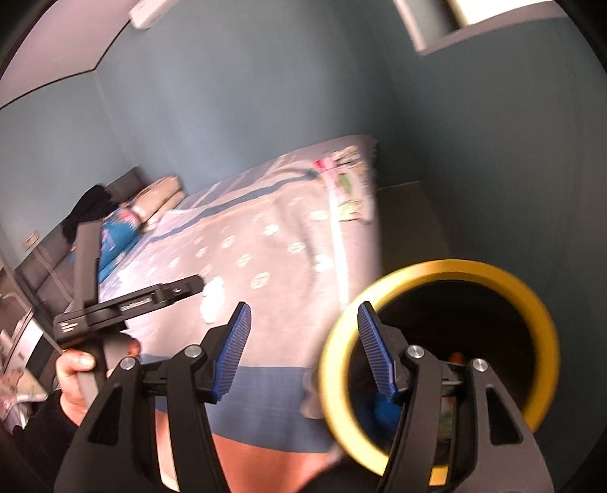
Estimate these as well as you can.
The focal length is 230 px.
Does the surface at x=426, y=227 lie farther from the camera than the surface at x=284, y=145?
no
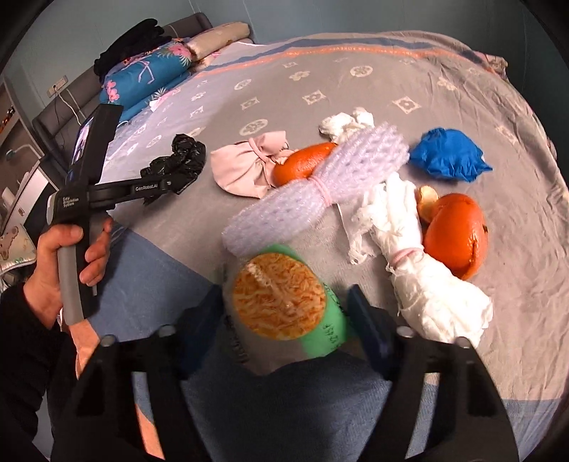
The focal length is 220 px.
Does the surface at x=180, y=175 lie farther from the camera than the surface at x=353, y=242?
yes
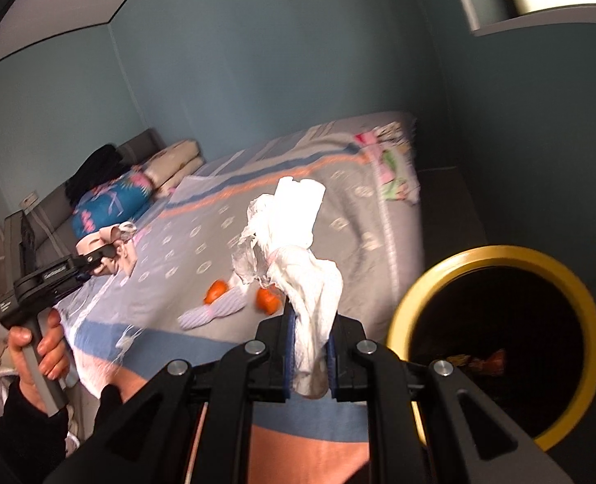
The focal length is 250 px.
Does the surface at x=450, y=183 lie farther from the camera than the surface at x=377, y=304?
yes
